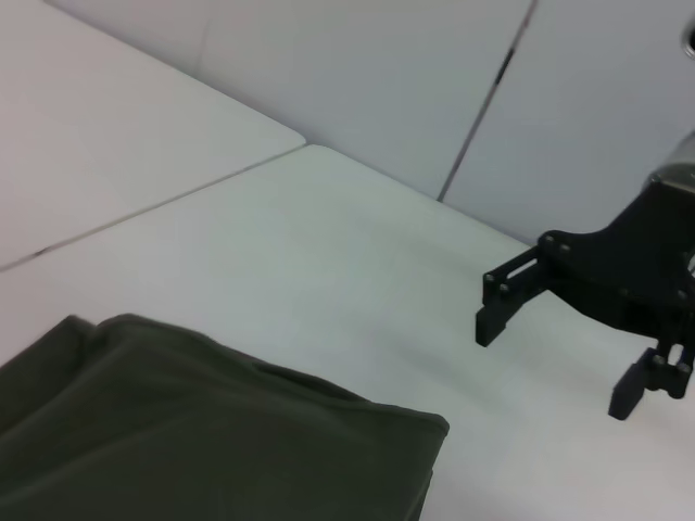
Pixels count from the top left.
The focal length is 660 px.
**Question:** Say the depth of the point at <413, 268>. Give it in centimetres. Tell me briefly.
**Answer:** The range from the camera to the point at <413, 268> is 65.5 centimetres.

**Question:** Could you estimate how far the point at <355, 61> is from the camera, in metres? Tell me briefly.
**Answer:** The range from the camera to the point at <355, 61> is 0.830 metres.

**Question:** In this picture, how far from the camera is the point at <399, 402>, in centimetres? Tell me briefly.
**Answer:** From the lens, the point at <399, 402> is about 46.3 centimetres away.

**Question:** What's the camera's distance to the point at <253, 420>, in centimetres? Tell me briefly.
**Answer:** The point at <253, 420> has a depth from the camera of 39.8 centimetres.

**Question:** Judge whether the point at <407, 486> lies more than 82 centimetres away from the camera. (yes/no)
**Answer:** no

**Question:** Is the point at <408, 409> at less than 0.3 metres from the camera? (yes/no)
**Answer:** no

